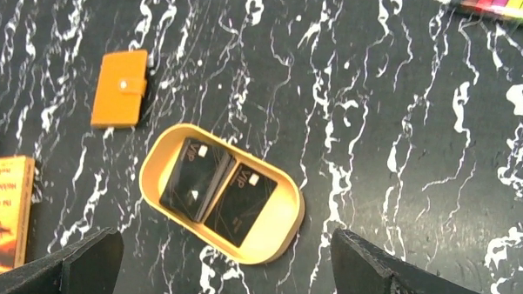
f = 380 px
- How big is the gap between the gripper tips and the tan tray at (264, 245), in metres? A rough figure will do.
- ~0.26 m.
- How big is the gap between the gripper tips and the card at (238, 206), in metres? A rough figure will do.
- ~0.28 m.
